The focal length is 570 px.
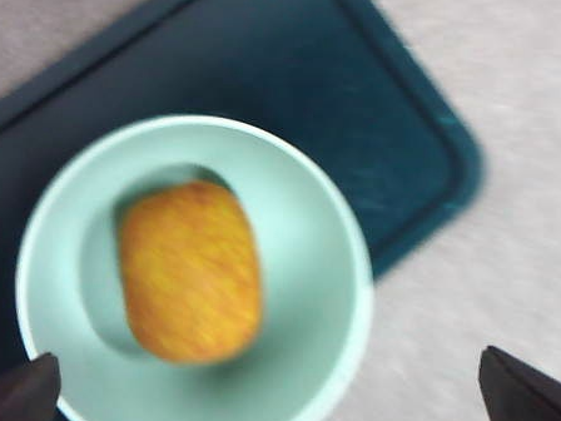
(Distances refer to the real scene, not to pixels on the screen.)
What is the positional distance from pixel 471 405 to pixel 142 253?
17.0 centimetres

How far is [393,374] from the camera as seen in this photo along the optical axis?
0.867 feet

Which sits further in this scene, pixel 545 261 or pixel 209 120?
pixel 545 261

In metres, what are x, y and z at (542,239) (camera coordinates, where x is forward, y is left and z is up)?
(0.279, -0.128, -0.014)

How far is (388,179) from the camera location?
27.0cm

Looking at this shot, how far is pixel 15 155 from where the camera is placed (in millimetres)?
250

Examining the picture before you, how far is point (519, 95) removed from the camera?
286mm

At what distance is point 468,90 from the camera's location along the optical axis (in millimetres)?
283

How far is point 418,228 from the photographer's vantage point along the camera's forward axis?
269 mm

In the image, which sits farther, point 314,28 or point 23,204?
point 314,28

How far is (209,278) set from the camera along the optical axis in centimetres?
20.9

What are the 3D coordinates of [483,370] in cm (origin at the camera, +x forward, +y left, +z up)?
(12.0, -4.3, -3.4)

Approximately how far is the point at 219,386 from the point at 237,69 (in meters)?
0.14

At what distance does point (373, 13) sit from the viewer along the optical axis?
0.897 feet

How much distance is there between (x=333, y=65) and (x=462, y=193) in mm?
86

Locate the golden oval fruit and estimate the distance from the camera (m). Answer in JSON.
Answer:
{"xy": [190, 270], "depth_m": 0.208}

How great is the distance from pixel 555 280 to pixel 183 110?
0.641ft

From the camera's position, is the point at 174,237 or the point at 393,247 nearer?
the point at 174,237
